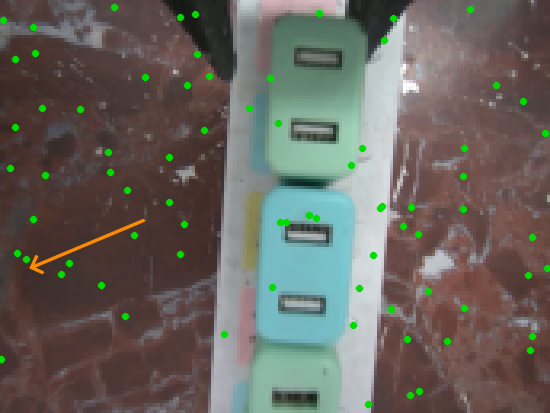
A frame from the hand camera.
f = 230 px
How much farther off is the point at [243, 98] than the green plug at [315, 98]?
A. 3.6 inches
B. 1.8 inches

B.

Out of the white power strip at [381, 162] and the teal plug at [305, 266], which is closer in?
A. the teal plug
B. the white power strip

A.

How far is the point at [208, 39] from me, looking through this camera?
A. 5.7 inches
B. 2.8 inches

B.

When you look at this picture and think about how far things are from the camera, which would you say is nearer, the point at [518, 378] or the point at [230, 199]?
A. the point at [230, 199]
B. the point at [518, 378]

A.

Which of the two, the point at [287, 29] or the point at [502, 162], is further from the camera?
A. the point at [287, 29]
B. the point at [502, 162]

B.

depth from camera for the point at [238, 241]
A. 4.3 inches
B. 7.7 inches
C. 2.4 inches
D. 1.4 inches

A.

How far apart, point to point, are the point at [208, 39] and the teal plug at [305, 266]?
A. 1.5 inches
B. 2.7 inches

B.

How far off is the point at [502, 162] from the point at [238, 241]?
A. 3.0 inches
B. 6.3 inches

B.

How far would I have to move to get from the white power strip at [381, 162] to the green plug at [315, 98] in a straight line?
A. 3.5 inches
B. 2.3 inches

B.

